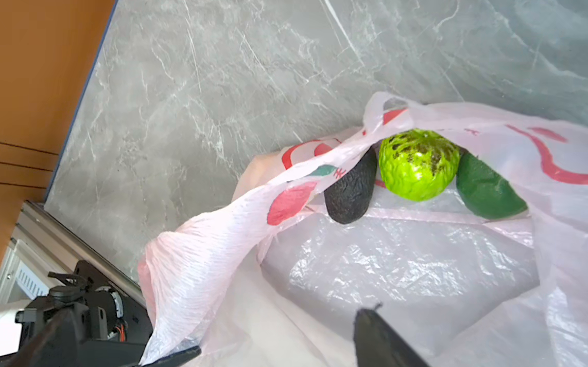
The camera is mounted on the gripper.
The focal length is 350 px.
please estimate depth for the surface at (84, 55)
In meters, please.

Around 0.626m.

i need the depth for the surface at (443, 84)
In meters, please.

About 0.417m from the camera.

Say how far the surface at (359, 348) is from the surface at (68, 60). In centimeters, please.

Estimated: 73.3cm.

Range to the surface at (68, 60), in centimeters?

About 60.0cm.

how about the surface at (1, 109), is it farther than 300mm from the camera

Yes.

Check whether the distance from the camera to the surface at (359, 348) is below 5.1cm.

No.

